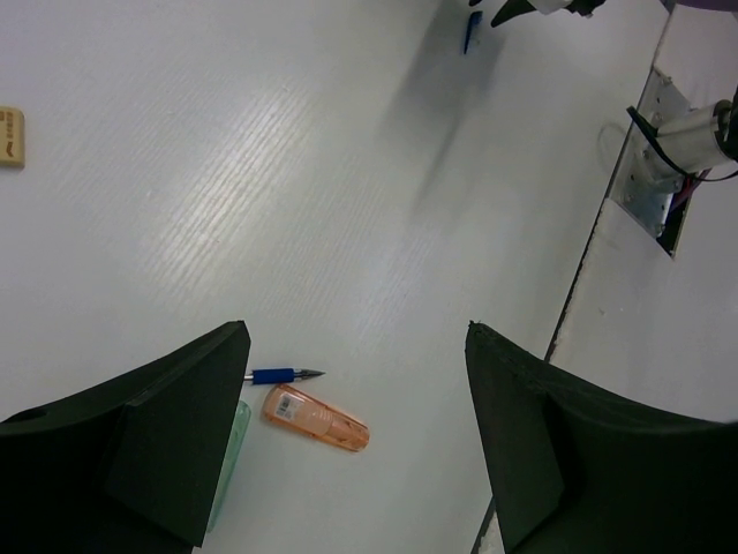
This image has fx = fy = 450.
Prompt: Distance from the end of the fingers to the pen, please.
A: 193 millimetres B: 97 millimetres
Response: A: 193 millimetres

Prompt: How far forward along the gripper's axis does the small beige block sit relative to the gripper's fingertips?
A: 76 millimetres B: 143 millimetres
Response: B: 143 millimetres

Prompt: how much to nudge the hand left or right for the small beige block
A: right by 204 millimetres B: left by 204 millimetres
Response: B: left by 204 millimetres

